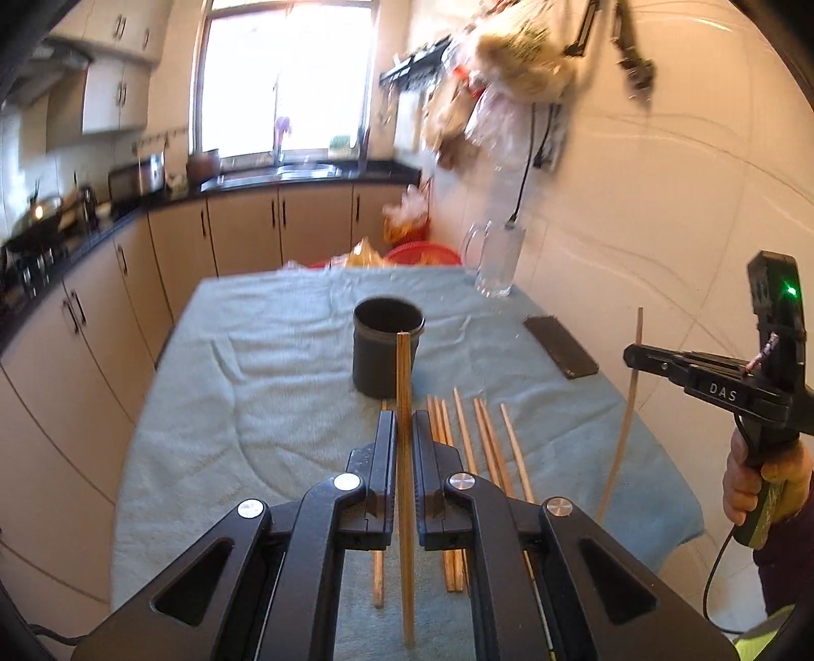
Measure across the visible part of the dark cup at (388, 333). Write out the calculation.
Real size ≈ 12.2 cm
Edge pixels: (387, 399), (389, 297)
Size in the image = sqrt((389 - 387)^2 + (399 - 297)^2) = 102 px
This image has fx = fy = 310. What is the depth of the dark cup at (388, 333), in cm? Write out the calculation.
Depth = focal length * real size / size in the image = 310 * 12.2 / 102 = 37.1 cm
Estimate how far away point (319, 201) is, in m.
1.37
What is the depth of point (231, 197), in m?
1.21
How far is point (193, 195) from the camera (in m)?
1.14
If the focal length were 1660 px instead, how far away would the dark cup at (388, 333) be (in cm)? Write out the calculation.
Depth = focal length * real size / size in the image = 1660 * 12.2 / 102 = 198.5 cm
